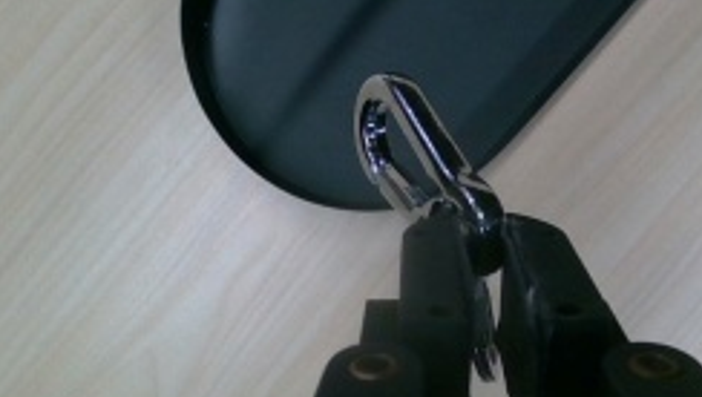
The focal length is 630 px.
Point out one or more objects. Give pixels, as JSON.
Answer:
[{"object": "silver snap clip", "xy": [407, 151]}]

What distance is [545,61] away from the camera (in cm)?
28.4

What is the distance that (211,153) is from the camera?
29.9 cm

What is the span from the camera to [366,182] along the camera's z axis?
0.962 ft

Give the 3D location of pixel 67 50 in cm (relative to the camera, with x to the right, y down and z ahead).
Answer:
(-12.7, -6.7, 30.1)

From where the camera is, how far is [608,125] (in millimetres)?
284

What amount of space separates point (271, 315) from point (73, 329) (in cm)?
9.4

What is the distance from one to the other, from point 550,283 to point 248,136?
228mm

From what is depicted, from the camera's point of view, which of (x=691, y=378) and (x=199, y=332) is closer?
(x=691, y=378)

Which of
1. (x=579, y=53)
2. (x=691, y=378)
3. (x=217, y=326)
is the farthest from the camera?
(x=217, y=326)

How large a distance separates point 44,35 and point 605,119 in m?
0.26

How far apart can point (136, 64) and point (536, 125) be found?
186mm

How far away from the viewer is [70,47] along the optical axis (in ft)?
0.99

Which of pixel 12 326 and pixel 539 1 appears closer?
pixel 539 1

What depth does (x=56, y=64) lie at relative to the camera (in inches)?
11.88

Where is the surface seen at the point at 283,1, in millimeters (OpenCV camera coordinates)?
(-30, -89, 291)

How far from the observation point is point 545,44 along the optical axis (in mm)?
284

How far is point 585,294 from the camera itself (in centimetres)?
8.0
